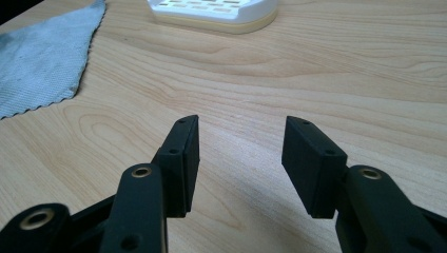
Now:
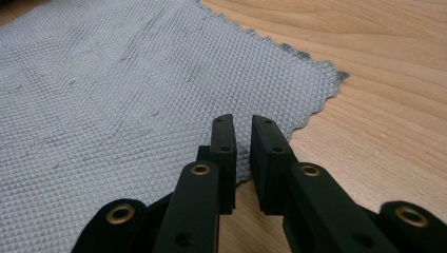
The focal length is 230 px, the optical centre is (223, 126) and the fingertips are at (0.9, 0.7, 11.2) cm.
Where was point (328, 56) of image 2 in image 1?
[278, 97]
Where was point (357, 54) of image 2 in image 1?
[302, 92]
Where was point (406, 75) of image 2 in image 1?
[342, 104]
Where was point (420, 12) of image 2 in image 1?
[351, 50]
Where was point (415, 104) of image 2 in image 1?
[351, 129]
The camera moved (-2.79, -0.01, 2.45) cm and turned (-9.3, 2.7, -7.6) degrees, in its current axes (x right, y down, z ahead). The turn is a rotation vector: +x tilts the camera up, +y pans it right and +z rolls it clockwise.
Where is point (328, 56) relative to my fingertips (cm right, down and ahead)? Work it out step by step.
In image 1: (278, 97)
Lens distortion: small
Corrected for the turn = (278, 97) rotated by (9.3, -2.7, 7.6) degrees = (274, 66)
Shift in x = 274 - 328 = -54 px
Pixels from centre = 274 - 223 = 51 px
Depth = (focal length * move right - pixels from centre * move ahead) / shift = (230 * (-2.79) - 51 * 2.45) / (-54) = (-641.7 - 124.95) / (-54) = -766.65 / (-54) = 14.2 cm
Right of the camera = (x - centre x) * depth / focal length = (328 - 223) * 14.2 / 230 = 6.5 cm
Down from the camera = (y - centre y) * depth / focal length = (56 - 126) * 14.2 / 230 = -4.3 cm
Offset = (right, down, depth) - fingertips = (6.5, -4.3, 14.2) - (0.9, 0.7, 11.2) = (5.6, -5.0, 3.0) cm
Between the fingers? no
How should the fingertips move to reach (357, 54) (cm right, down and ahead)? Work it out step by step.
In image 1: (302, 92)
Lens distortion: small
Corrected for the turn = (302, 92) rotated by (9.3, -2.7, 7.6) degrees = (299, 64)
Shift in x = 299 - 357 = -58 px
Pixels from centre = 299 - 223 = 76 px
Depth = (focal length * move right - pixels from centre * move ahead) / shift = (230 * (-2.79) - 76 * 2.45) / (-58) = (-641.7 - 186.2) / (-58) = -827.9 / (-58) = 14.3 cm
Right of the camera: about 8.5 cm
Down from the camera: about -4.5 cm
Offset = (right, down, depth) - fingertips = (8.5, -4.5, 14.3) - (0.9, 0.7, 11.2) = (7.6, -5.2, 3.1) cm
Between the fingers? no
